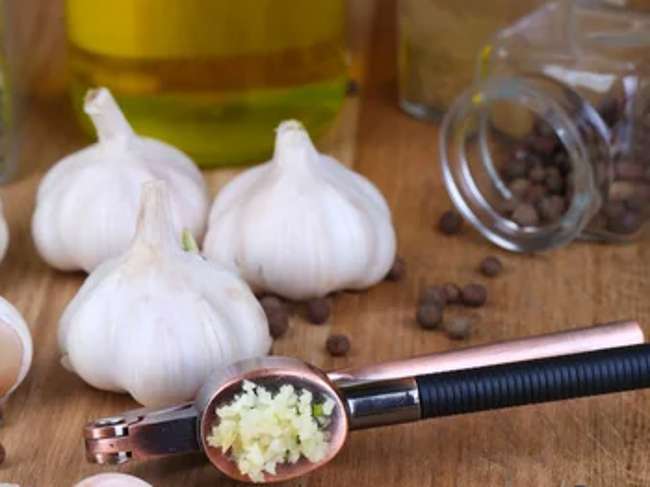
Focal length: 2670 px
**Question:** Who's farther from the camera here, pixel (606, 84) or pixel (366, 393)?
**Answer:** Pixel (606, 84) is farther.

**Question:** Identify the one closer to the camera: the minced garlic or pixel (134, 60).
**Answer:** The minced garlic.

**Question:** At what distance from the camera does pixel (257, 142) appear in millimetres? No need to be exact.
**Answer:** About 754 mm from the camera.

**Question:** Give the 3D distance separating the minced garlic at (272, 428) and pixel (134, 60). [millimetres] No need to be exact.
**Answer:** Straight line: 176 mm.

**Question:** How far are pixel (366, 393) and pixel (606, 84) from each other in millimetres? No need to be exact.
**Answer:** 146 mm or so.

